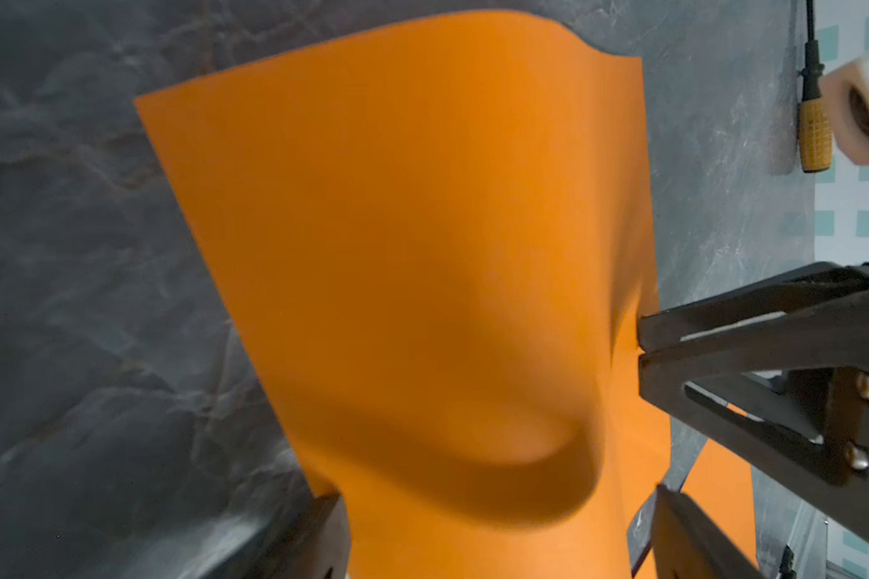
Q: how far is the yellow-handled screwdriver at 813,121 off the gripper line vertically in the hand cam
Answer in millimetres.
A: 44 mm up
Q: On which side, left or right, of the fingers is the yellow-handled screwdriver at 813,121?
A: right
